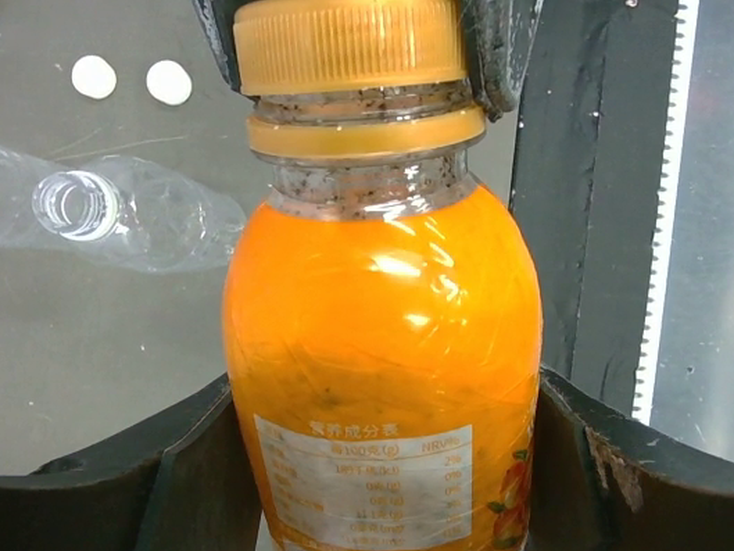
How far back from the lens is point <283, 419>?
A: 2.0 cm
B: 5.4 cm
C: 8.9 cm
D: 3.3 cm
C

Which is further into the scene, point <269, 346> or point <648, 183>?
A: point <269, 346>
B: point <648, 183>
B

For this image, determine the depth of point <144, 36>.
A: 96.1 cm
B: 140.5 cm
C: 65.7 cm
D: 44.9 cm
D

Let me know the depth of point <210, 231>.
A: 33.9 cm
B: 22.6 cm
A

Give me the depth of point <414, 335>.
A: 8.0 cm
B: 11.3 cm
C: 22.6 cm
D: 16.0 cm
A

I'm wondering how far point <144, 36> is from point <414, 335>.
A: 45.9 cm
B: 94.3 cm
A

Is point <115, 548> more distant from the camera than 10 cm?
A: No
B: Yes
A

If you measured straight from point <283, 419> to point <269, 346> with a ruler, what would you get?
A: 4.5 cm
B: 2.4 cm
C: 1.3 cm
C

